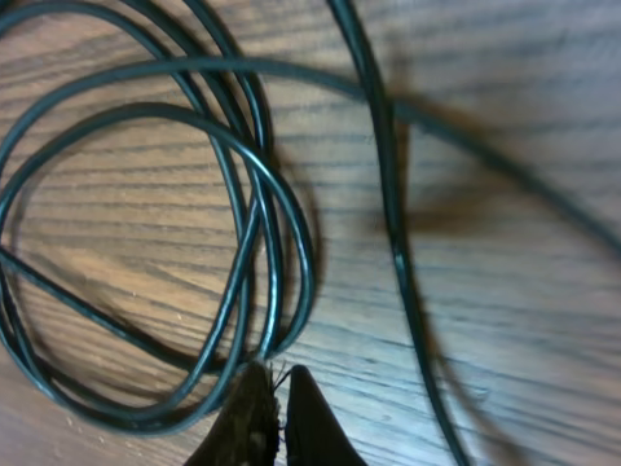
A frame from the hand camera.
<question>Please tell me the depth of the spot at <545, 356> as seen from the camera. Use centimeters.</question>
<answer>About 11.8 cm.</answer>
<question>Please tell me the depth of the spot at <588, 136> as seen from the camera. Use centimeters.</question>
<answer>About 10.2 cm.</answer>
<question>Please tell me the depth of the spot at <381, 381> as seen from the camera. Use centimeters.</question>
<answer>About 13.7 cm.</answer>
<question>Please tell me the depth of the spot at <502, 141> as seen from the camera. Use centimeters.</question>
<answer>About 10.8 cm.</answer>
